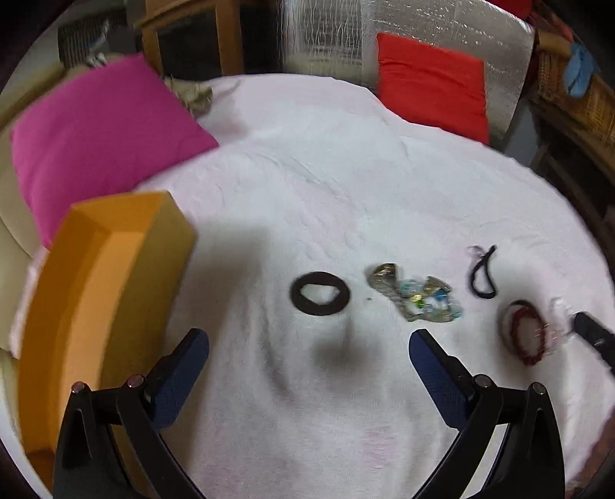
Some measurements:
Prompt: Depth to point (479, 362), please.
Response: Approximately 155 mm.

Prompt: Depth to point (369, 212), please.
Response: Approximately 258 mm.

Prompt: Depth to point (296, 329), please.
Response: Approximately 181 mm.

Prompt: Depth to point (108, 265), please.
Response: Approximately 208 mm.

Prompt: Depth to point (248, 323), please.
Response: Approximately 183 mm.

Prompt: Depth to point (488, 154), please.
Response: Approximately 413 mm.

